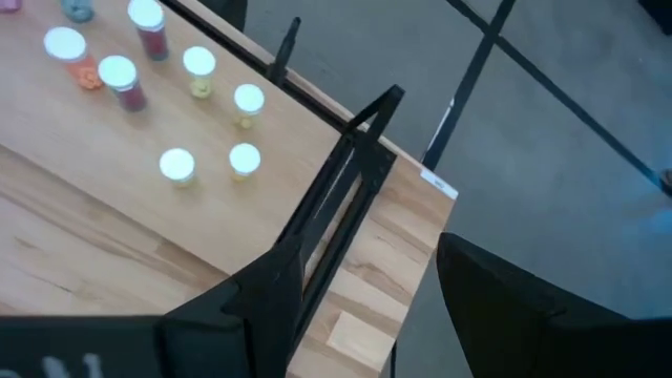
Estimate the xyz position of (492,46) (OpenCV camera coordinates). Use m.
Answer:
(0.799, -0.754, 1.775)

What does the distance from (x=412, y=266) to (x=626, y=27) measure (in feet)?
9.121

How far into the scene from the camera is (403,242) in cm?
45.8

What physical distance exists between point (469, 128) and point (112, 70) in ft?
5.276

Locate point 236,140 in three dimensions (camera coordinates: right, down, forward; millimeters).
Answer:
(-108, -52, 355)

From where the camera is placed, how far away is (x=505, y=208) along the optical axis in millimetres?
1660

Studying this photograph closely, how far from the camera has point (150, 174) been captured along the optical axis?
32.2 cm

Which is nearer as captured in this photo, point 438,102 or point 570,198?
point 438,102

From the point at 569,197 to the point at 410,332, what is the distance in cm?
116.8

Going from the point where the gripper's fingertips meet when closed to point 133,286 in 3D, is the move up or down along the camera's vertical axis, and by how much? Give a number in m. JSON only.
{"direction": "down", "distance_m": 0.078}

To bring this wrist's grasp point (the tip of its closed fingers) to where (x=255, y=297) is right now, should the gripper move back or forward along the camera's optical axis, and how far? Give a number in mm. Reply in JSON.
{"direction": "back", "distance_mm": 44}

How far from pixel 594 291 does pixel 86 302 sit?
2221 millimetres

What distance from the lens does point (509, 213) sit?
65.50 inches

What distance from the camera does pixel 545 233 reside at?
173.3 cm

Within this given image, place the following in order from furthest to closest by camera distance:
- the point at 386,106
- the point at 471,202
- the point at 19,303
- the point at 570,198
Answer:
1. the point at 570,198
2. the point at 471,202
3. the point at 19,303
4. the point at 386,106

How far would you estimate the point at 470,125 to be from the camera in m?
1.649

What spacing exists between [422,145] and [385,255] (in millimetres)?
1172

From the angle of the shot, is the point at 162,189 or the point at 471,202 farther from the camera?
the point at 471,202

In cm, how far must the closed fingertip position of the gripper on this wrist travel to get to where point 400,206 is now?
36.3

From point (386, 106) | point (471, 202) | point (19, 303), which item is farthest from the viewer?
point (471, 202)

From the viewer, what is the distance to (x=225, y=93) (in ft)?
1.169

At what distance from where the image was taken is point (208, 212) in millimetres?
335

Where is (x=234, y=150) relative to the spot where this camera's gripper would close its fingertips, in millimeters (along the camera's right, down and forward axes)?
(-101, -53, 183)

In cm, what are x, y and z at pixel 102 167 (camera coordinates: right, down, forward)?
(-21.8, -2.1, 30.9)

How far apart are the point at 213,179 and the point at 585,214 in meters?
2.114

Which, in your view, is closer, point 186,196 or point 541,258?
point 186,196

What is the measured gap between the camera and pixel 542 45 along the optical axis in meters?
1.916
